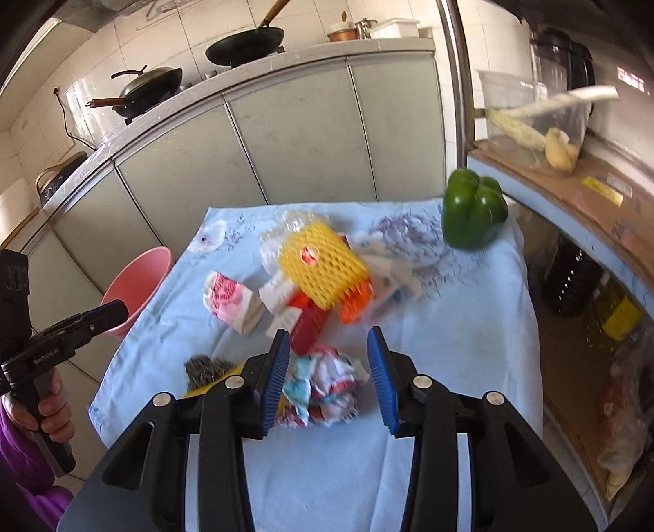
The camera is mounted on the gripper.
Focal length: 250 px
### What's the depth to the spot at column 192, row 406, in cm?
6.7

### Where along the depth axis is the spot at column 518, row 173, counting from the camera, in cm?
29.0

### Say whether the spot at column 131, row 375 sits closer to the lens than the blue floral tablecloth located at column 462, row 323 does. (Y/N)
N

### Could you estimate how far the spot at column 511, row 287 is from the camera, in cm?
20.7

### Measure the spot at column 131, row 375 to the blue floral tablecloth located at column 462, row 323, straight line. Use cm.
40.0

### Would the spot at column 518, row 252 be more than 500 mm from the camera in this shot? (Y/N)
N

